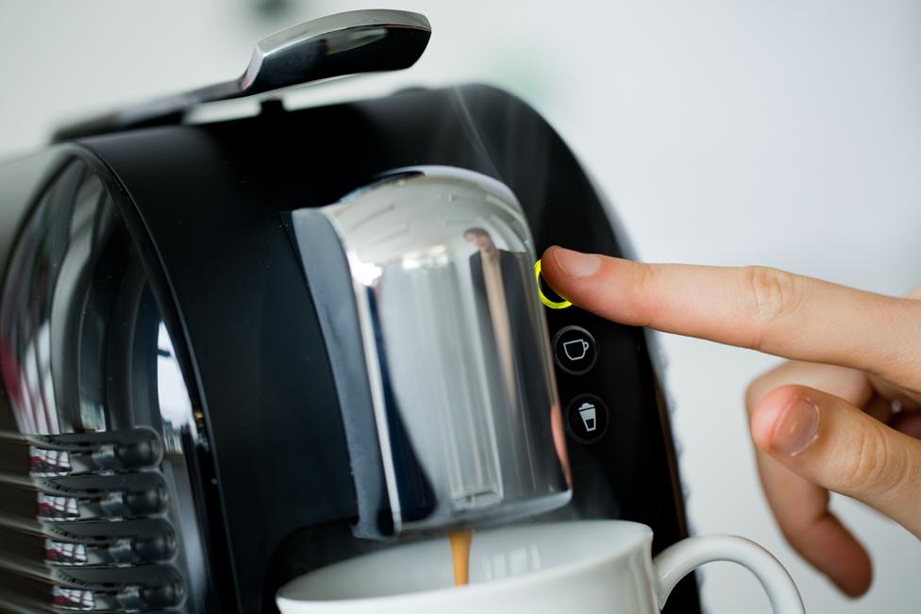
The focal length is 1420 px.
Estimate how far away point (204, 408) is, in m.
0.320
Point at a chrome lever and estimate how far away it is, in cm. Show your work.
Location: (290, 63)
Edges: (55, 140), (428, 24)
Apparent size = √((428 - 55)² + (140 - 24)²) = 391 px
True size ≈ 9.5 cm
Depth = focal length · true size / apparent size = 1420 · 9.5 / 391 = 34.5 cm
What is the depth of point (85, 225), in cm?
33.8
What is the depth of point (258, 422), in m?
0.323
